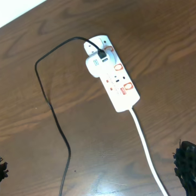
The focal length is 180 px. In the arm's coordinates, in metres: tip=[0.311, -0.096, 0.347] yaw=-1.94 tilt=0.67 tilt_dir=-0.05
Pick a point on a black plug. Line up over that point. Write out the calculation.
Black plug: pixel (100, 53)
Spot straight below the gripper: (118, 140)
Error right in the image ≈ -0.031 m
Error up in the image ≈ 0.199 m
Image right, in the arm's axes = (cos(yaw), sin(yaw)) = (cos(-1.94), sin(-1.94)) = (-0.361, -0.933)
Image up, in the arm's axes = (-sin(yaw), cos(yaw)) = (0.933, -0.361)
Move = error right × image right + error up × image up = -0.031 × (-0.361, -0.933) + 0.199 × (0.933, -0.361) = (0.197, -0.043) m
Target = tip + move = (0.311, -0.096) + (0.197, -0.043) = (0.508, -0.139) m
Length of the move = √(0.197² + (-0.043)²) = 0.202 m
Lined up before the move (within 0.02 m)? 0.202 ≥ 0.02, so no
